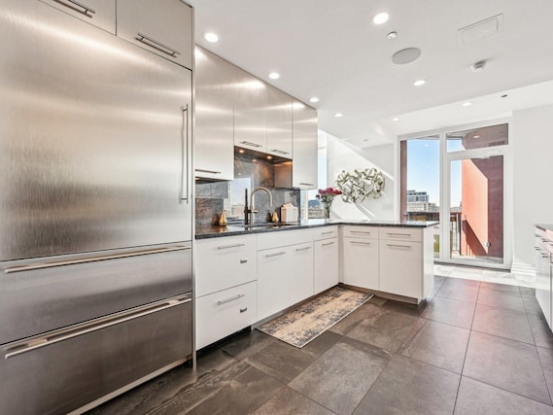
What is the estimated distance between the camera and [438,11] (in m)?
1.80

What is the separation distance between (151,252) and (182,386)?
819 mm

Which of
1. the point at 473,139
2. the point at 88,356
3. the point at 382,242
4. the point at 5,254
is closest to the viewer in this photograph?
the point at 5,254

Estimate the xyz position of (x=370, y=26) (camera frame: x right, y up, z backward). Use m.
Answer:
(0.71, 1.35, -1.97)

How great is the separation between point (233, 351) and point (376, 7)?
2619 mm

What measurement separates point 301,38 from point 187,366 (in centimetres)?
259

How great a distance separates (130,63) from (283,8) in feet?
3.54

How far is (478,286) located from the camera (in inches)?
139

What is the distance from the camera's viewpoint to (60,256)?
1.24 meters

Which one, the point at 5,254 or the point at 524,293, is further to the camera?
the point at 524,293

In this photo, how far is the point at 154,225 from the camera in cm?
157

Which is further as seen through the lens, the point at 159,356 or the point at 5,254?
the point at 159,356

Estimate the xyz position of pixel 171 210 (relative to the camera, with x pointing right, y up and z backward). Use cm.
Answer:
(-66, -2, -166)

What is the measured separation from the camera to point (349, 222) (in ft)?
10.9

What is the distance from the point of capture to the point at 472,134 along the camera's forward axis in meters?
4.78

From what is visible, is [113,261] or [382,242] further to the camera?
[382,242]

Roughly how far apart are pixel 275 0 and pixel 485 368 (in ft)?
9.16

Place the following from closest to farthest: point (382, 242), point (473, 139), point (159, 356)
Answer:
point (159, 356), point (382, 242), point (473, 139)

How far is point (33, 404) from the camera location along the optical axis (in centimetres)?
116

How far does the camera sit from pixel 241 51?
2302 millimetres

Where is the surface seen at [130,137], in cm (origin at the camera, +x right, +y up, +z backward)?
(-82, 39, -148)

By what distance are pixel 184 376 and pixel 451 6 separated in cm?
298

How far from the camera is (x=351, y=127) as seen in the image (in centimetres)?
457
